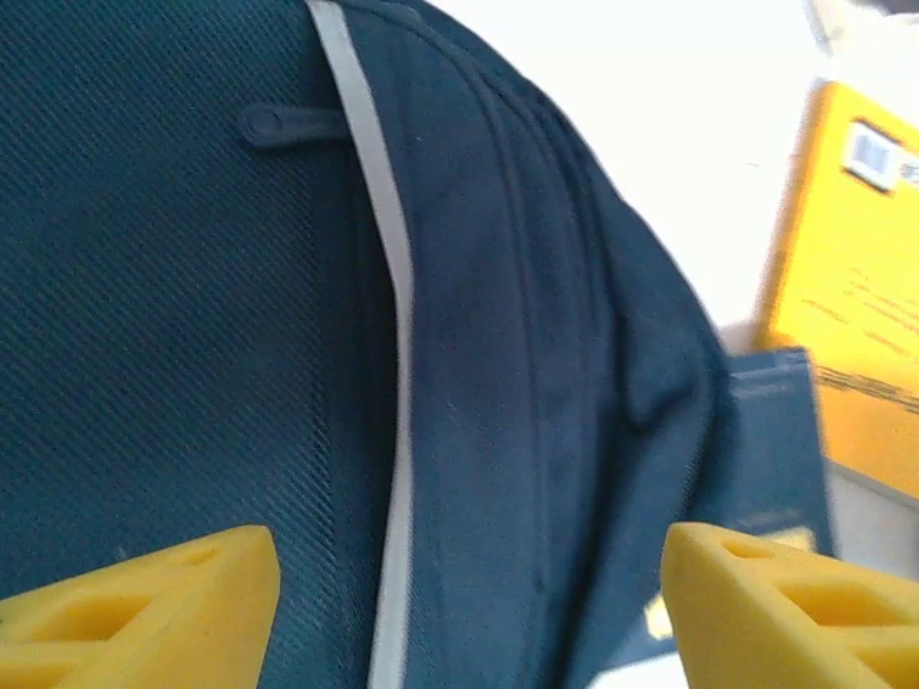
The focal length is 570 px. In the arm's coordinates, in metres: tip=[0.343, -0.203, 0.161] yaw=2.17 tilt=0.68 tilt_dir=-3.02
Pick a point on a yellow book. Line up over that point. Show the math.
Yellow book: at (843, 290)
Going straight down, the gripper lands at: (389, 506)
Error right in the image ≈ 0.260 m
Error up in the image ≈ 0.090 m
Image right, in the arm's axes = (cos(yaw), sin(yaw)) = (cos(2.17), sin(2.17)) = (-0.564, 0.826)
Image up, in the arm's axes = (-sin(yaw), cos(yaw)) = (-0.826, -0.564)
Move = error right × image right + error up × image up = 0.260 × (-0.564, 0.826) + 0.090 × (-0.826, -0.564) = (-0.221, 0.164) m
Goal = tip + move = (0.343, -0.203) + (-0.221, 0.164) = (0.122, -0.039) m
Distance to move = √((-0.221)² + 0.164²) = 0.275 m
Lined up already (within 0.02 m)? 0.275 ≥ 0.02, so no
